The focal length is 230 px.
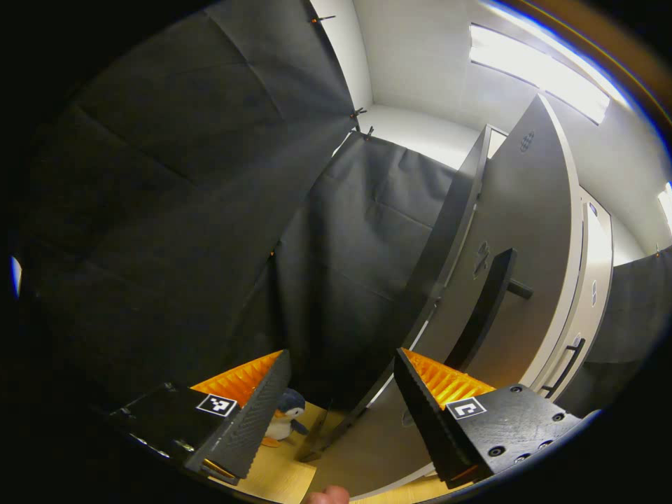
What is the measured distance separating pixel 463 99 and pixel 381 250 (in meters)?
1.917

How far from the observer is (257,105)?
1.579ft

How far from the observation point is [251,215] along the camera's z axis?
0.664 metres

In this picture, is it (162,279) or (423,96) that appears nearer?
(162,279)

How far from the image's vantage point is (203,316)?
0.592 metres

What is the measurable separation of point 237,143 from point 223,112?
4.69 inches

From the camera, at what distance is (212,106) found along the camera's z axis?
0.367 meters

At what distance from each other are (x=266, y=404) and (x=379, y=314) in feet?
2.446

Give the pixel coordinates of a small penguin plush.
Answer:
(285, 417)

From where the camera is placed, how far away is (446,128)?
1.683 metres

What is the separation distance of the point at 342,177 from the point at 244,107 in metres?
0.552

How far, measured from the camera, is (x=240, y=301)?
2.372 feet

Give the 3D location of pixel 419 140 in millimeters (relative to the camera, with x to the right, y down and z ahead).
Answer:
(734, -1153, 1685)

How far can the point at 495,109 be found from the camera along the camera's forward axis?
3.946ft

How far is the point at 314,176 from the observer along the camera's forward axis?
890 mm

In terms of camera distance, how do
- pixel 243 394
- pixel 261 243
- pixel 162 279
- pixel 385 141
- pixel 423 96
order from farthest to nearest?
pixel 423 96, pixel 385 141, pixel 261 243, pixel 162 279, pixel 243 394

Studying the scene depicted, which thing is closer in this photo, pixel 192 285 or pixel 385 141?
pixel 192 285

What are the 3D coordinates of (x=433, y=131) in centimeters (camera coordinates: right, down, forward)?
(90.1, -130.6, 169.1)
